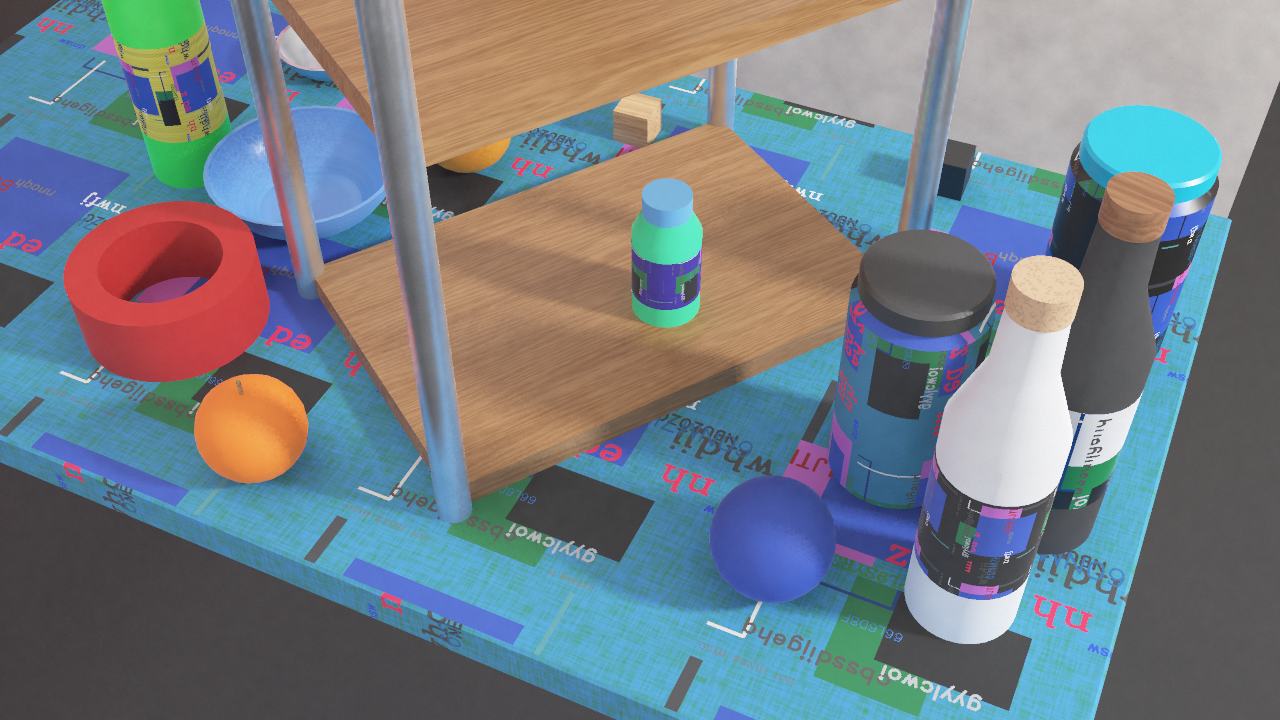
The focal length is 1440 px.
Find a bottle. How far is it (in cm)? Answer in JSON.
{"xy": [666, 255], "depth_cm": 84.8}
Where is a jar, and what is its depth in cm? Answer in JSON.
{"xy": [906, 360], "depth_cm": 72.2}
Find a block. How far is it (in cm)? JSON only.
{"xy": [637, 120], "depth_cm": 102.9}
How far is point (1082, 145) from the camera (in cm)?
80.9
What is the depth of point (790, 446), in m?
0.845
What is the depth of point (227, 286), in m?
0.872
